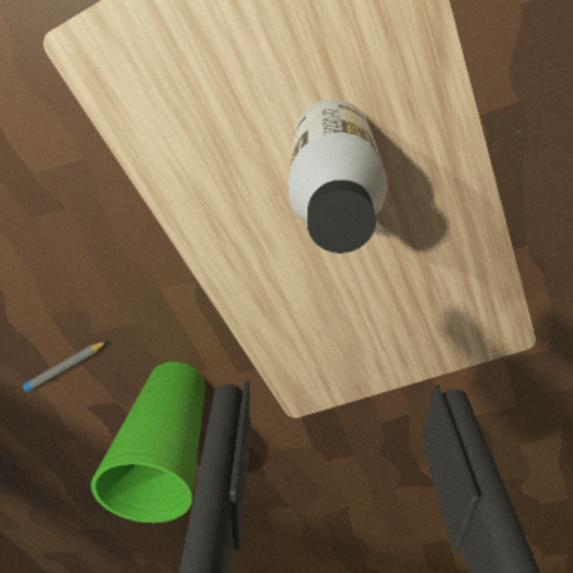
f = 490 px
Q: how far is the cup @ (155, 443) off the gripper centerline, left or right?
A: The side offset from the fingertips to the cup @ (155, 443) works out to 11.0 centimetres to the left.
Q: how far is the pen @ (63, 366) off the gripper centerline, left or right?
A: The side offset from the fingertips to the pen @ (63, 366) works out to 21.3 centimetres to the left.
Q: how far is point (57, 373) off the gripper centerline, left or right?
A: The side offset from the fingertips to point (57, 373) works out to 22.1 centimetres to the left.
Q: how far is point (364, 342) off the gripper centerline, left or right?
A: The side offset from the fingertips to point (364, 342) works out to 4.7 centimetres to the right.
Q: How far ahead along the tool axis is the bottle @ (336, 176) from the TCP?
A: Along the tool axis, the bottle @ (336, 176) sits beyond the tool tip by 12.0 centimetres.
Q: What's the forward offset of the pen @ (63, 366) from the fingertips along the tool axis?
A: Measured along the approach axis, the fingertips are short of the pen @ (63, 366) by 23.3 centimetres.
